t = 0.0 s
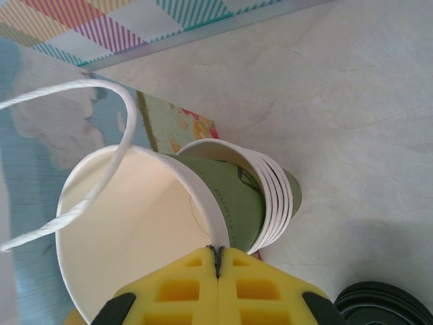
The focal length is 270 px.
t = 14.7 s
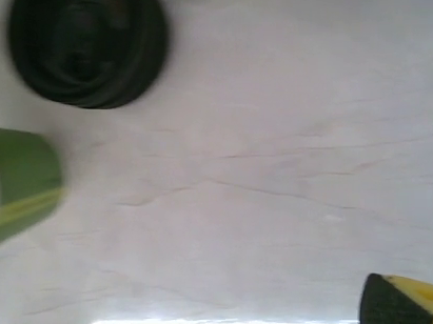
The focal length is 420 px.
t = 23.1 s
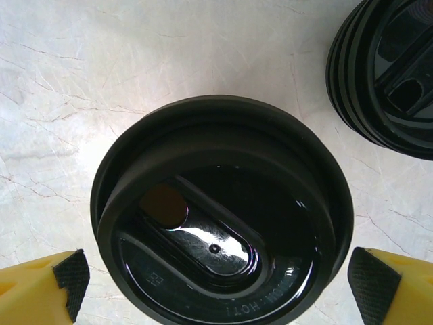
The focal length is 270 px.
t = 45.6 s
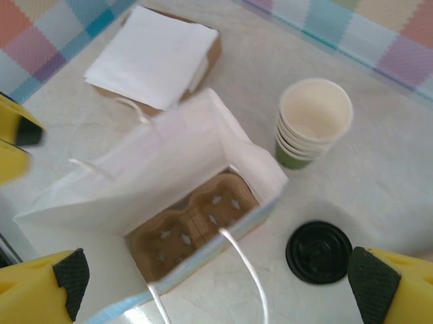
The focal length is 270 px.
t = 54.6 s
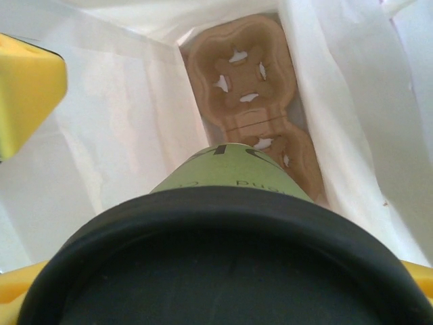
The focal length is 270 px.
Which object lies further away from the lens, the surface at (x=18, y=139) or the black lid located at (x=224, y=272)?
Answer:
surface at (x=18, y=139)
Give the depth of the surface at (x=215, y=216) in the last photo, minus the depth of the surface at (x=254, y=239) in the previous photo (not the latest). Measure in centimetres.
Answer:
-40.4
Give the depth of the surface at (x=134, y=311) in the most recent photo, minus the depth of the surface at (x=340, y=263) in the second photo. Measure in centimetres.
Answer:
-21.5
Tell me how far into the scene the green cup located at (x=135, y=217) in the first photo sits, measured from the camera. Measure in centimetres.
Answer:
15.6
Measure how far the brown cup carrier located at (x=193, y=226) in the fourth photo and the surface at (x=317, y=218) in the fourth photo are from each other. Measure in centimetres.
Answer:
21.3
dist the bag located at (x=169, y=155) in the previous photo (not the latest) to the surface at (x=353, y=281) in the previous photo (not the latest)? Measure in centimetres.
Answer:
24.1
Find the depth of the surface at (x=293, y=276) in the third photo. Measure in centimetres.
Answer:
8.1
